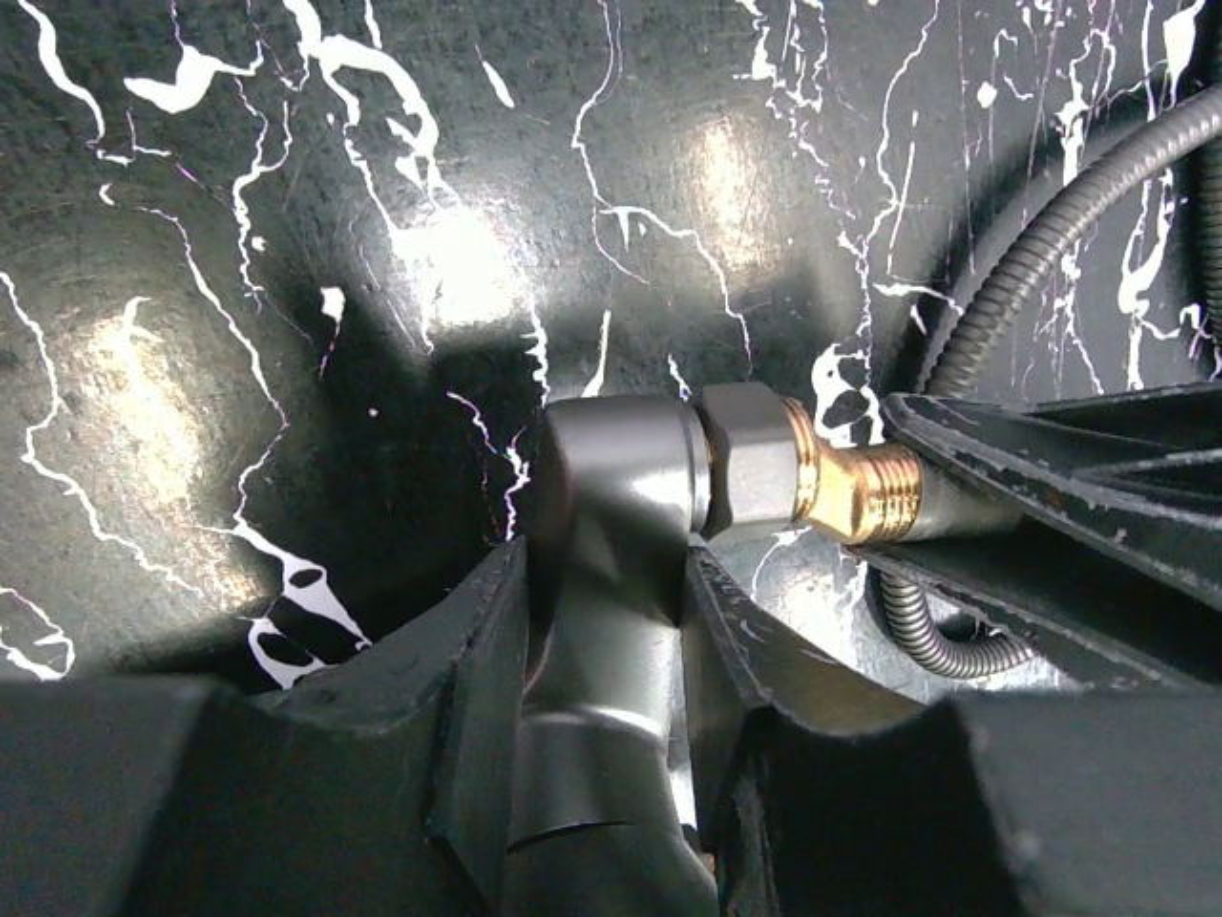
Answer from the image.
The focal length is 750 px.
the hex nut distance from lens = 13.4 cm.
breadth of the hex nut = 1.5 cm.
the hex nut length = 2.8 cm.
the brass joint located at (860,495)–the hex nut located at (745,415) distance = 3.0 cm.
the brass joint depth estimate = 14.3 cm.
